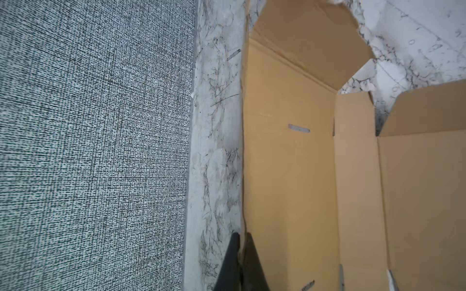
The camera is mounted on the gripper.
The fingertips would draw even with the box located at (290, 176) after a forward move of 61 mm.
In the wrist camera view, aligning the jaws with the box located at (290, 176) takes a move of 48 mm right and 0 mm up.
